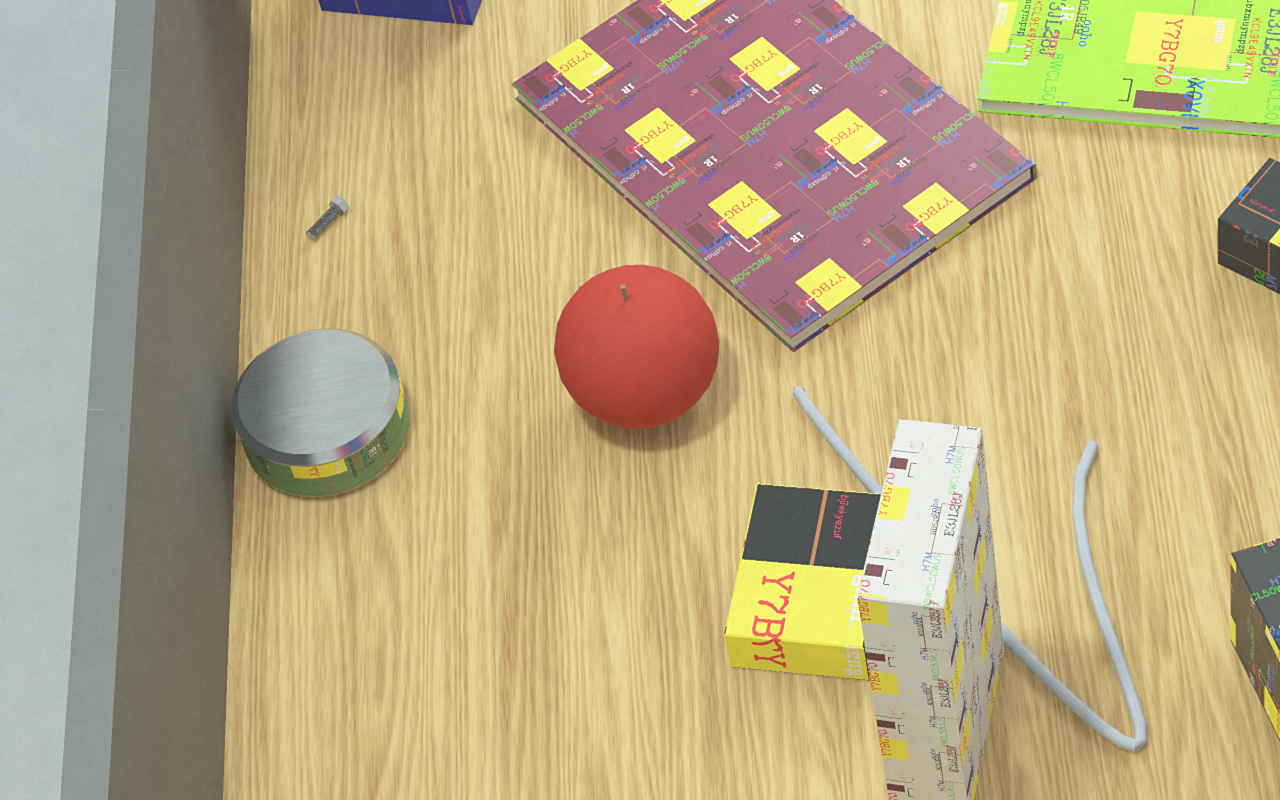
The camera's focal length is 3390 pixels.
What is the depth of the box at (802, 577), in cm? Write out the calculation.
Physical size ≈ 9.0 cm
Edge pixels: (795, 672), (810, 488)
Size in pixels = √((810 - 795)² + (672 - 488)²) = 185 px
Distance = focal length × physical size / size in pixels = 3390 × 9.0 / 185 = 164.9 cm
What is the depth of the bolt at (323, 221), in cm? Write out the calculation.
Physical size ≈ 2.8 cm
Edge pixels: (308, 237), (344, 200)
Size in pixels = √((344 - 308)² + (237 - 200)²) = 52 px
Distance = focal length × physical size / size in pixels = 3390 × 2.8 / 52 = 182.5 cm
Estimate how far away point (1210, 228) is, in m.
1.71
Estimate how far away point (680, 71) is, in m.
1.80
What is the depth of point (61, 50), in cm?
291.0
